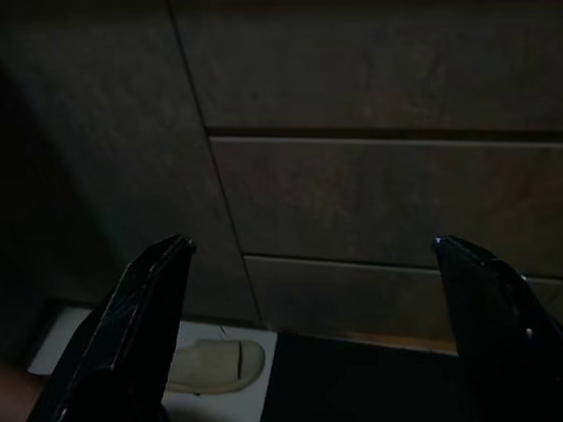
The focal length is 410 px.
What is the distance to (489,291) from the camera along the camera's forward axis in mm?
82

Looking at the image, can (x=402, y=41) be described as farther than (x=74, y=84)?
No

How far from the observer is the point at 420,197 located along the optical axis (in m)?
0.495

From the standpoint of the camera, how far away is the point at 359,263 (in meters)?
0.609

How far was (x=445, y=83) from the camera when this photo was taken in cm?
38.5

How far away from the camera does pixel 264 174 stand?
0.516m

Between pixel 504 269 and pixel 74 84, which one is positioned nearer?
pixel 504 269

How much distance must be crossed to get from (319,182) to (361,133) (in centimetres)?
9.0

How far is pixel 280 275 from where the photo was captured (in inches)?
26.38

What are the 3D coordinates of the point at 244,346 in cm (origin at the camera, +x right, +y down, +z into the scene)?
(-7.7, 27.9, 85.3)

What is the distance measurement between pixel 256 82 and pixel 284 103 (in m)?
0.037

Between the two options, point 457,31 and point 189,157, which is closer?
point 457,31

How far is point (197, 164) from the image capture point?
1.723ft

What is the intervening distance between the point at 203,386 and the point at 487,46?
757 mm

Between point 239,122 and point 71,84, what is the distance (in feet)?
0.652

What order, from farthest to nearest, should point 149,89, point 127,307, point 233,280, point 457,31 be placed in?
point 233,280 → point 149,89 → point 457,31 → point 127,307

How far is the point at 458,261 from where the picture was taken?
96 mm

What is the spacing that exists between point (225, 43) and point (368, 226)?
0.293 metres

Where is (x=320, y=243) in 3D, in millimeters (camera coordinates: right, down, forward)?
(56, 45, 592)

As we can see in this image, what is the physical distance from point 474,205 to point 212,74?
340 mm

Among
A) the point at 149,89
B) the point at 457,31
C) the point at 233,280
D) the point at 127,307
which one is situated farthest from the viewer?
the point at 233,280

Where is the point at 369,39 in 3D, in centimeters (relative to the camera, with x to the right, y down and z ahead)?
(8.0, -15.6, 36.8)

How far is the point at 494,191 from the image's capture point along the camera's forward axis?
47.0 centimetres
